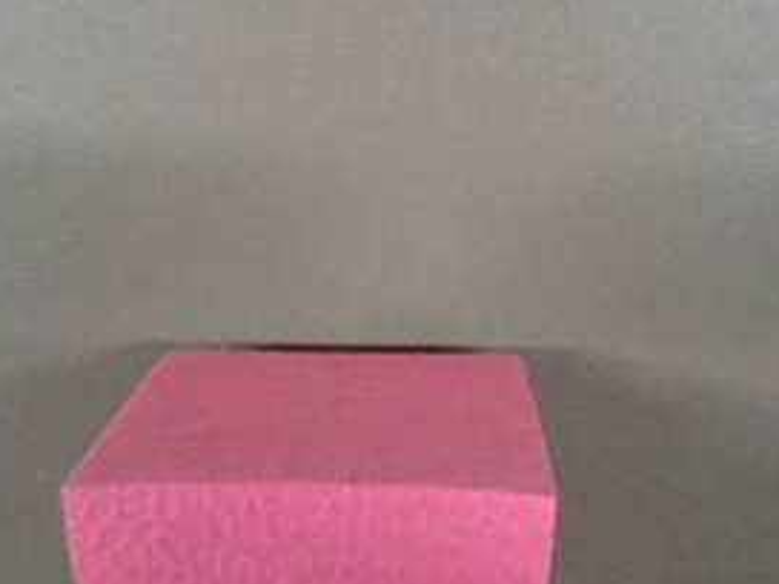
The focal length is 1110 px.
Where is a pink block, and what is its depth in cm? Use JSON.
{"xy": [307, 508], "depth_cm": 13.4}
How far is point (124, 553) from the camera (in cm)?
13.6
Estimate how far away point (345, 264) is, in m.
0.201
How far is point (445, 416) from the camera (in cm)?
16.2
